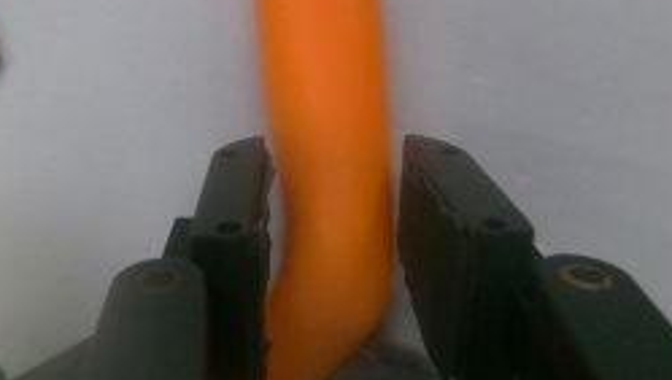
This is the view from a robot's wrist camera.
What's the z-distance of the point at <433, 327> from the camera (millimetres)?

84 millimetres.

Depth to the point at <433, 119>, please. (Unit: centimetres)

12.3 centimetres.

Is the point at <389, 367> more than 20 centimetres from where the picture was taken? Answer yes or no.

No.

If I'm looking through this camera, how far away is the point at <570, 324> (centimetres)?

6.4 centimetres.

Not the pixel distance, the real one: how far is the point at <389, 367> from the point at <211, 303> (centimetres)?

3.6 centimetres.

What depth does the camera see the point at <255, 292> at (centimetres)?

7.3 centimetres.

